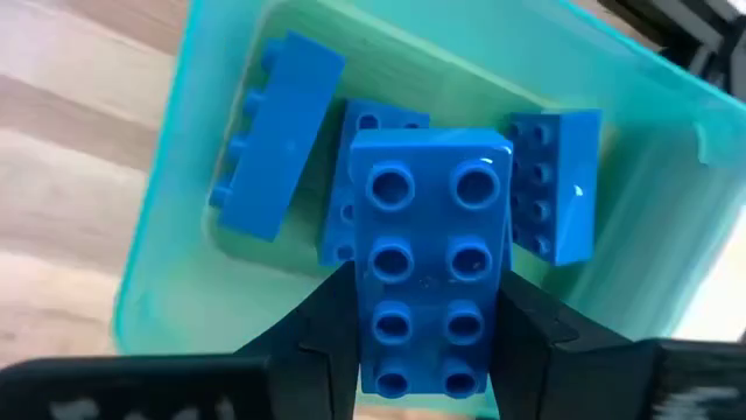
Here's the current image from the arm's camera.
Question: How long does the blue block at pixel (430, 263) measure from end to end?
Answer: 6.4 centimeters.

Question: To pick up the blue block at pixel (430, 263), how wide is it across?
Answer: 3.2 centimeters.

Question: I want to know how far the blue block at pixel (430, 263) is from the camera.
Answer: 8.3 centimeters.

